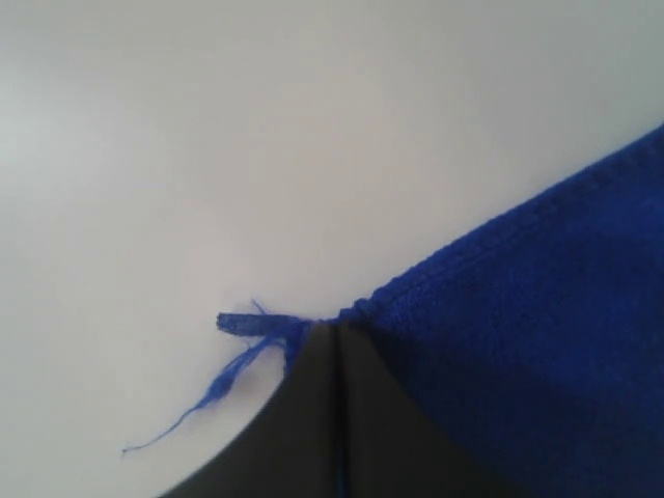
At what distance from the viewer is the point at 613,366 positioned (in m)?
0.123

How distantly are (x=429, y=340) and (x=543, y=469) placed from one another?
40 mm

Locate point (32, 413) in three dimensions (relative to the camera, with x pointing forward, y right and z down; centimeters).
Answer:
(14.7, -8.5, 5.3)

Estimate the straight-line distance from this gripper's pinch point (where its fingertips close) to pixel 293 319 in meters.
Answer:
0.023

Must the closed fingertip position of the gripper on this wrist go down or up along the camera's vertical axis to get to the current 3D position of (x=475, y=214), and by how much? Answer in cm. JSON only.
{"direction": "up", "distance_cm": 3.5}

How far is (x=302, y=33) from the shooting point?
5.51 inches

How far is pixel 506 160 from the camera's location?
131mm

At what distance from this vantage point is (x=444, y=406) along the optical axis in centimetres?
12.7

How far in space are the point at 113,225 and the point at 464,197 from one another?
0.319 feet

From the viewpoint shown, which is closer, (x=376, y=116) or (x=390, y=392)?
(x=390, y=392)

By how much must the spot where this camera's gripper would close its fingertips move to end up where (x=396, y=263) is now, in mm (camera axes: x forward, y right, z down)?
(15, 16, -22)

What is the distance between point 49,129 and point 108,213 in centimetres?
3.1

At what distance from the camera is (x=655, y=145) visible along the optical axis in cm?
12.6

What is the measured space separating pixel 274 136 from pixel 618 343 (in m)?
0.101

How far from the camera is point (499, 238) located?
129mm

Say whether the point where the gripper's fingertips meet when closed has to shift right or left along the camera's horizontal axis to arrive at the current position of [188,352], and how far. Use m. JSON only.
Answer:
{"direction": "left", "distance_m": 0.041}

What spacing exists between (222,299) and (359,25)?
0.273 feet

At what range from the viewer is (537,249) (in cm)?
12.8

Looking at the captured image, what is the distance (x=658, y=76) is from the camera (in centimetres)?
12.6

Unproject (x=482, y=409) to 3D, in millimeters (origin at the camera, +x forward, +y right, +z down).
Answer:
(126, 37, 45)

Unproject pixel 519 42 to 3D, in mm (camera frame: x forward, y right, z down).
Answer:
(133, 49, -47)

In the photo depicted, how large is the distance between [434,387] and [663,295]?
0.192 feet

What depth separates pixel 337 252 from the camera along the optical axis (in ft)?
0.449
